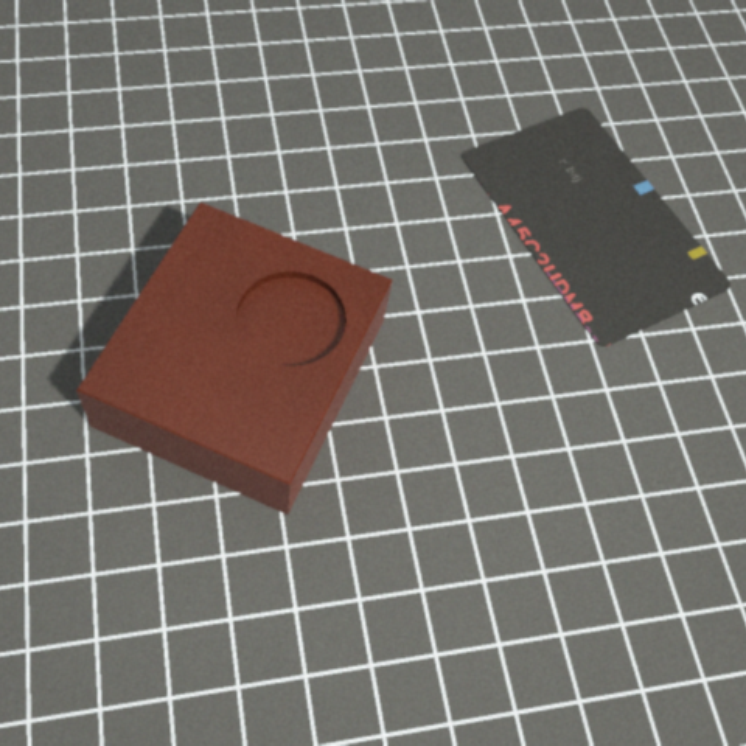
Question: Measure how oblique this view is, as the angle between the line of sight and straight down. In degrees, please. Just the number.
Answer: 28

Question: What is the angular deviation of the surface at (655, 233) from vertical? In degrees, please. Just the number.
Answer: 90

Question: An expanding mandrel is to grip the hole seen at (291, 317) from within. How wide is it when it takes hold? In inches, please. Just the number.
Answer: 1.2

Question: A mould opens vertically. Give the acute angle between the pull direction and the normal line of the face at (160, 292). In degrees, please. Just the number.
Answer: 0

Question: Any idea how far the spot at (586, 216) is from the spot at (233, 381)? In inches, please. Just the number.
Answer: 5.5

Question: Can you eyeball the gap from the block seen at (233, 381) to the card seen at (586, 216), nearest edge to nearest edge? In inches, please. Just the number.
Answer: 2.2

